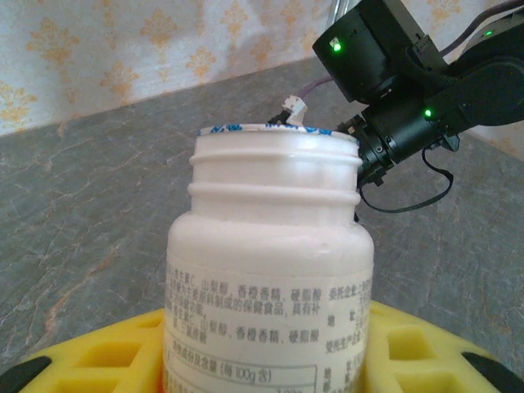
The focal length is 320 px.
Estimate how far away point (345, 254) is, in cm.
6.0
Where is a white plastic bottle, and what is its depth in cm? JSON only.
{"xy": [268, 284], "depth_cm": 5.5}
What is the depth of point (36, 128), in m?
0.426
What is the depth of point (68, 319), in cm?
25.6
